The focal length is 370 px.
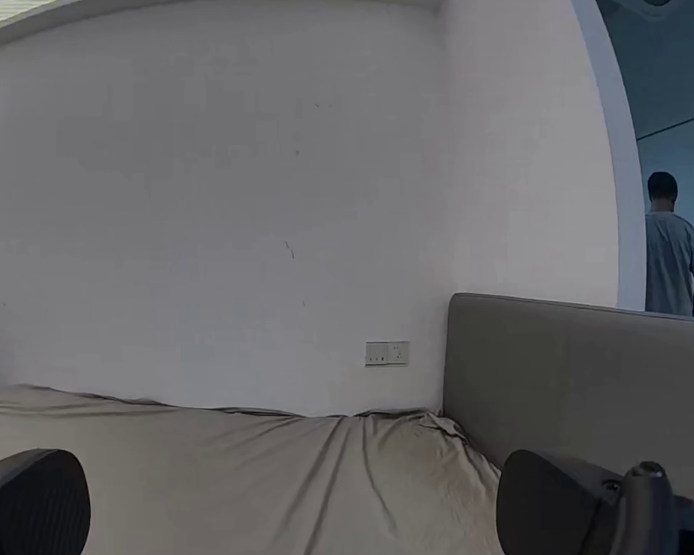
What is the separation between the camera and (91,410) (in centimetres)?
112.7

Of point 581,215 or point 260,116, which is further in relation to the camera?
point 260,116

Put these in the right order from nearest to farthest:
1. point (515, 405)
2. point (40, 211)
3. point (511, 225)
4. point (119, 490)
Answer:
point (119, 490), point (515, 405), point (511, 225), point (40, 211)

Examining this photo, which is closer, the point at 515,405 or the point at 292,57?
the point at 515,405

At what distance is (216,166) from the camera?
1.352 metres

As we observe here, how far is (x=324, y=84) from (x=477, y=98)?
0.624 m

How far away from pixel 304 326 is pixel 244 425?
1.448 feet

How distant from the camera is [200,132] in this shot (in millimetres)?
1340

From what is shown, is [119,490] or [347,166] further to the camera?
[347,166]

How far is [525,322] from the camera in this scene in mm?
910

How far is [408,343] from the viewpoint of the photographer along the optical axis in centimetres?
146.6

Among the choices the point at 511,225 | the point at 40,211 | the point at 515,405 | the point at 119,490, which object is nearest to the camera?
the point at 119,490

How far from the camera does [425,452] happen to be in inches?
42.98

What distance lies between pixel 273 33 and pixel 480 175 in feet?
3.507

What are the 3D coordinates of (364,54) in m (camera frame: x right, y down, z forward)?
(0.106, -0.979, 1.432)

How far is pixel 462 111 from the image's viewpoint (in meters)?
1.393

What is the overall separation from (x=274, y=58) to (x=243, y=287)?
989 millimetres

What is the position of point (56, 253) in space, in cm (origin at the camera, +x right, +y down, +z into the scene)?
(-125.3, -11.0, 125.0)

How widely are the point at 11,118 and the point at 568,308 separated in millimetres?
2376

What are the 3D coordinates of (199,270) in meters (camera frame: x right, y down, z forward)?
(-0.572, -0.030, 1.347)

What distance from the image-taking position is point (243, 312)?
4.507 feet

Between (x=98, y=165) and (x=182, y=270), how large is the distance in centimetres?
61.7

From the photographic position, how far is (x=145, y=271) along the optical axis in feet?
4.314
